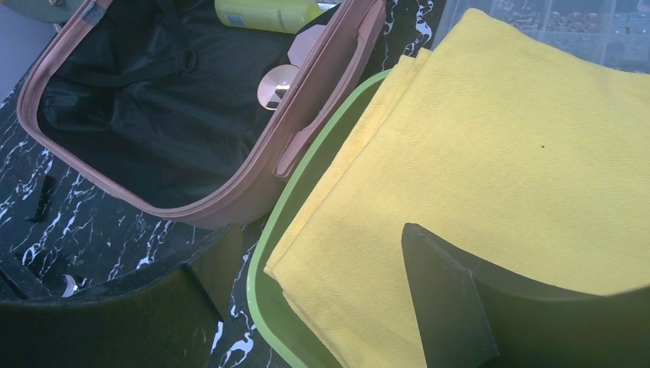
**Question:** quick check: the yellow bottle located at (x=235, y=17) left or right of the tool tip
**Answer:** Left.

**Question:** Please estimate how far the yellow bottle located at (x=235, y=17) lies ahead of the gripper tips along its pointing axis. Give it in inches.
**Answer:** 15.9 in.

